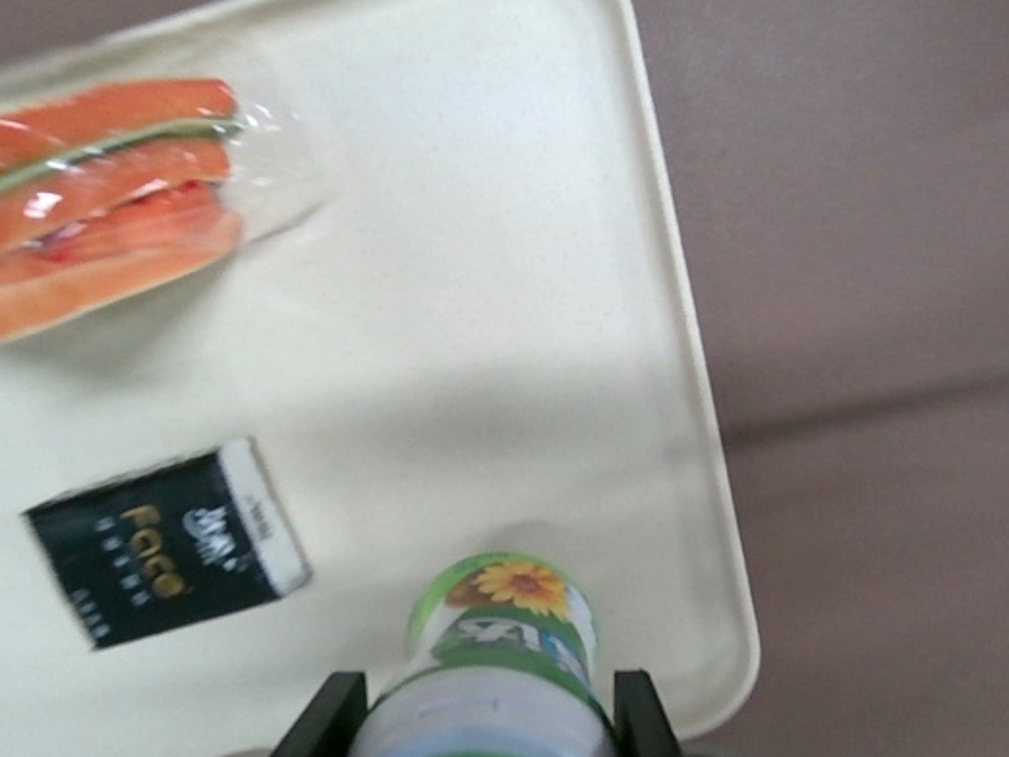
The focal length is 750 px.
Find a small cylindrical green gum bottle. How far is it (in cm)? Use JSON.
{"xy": [486, 721], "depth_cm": 12.1}
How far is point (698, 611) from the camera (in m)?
0.264
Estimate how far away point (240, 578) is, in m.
0.242
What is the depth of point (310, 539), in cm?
26.7
